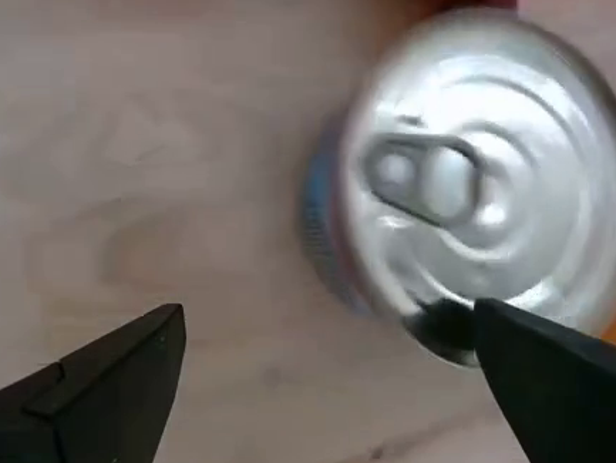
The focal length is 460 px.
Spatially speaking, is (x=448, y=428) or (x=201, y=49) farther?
(x=448, y=428)

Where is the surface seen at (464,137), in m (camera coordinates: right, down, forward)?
(0.040, -0.024, 0.121)

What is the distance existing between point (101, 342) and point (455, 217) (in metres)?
0.087

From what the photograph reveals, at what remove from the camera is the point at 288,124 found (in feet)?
0.489

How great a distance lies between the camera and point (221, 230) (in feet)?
0.462

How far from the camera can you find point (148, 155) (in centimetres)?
13.4

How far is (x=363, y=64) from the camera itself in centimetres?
15.9

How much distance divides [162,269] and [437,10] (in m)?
0.133

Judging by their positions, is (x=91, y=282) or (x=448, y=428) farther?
(x=448, y=428)

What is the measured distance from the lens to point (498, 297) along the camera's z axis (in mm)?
119

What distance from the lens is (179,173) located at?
137 mm

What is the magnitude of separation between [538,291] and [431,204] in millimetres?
37

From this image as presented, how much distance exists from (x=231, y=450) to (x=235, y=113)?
105 mm

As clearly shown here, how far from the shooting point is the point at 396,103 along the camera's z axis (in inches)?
4.60

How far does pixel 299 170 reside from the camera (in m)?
0.150

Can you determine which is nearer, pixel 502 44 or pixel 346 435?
pixel 502 44

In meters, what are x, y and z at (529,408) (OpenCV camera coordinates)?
(0.041, 0.033, 0.087)

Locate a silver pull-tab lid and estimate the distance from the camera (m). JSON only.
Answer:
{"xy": [480, 188], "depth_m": 0.121}
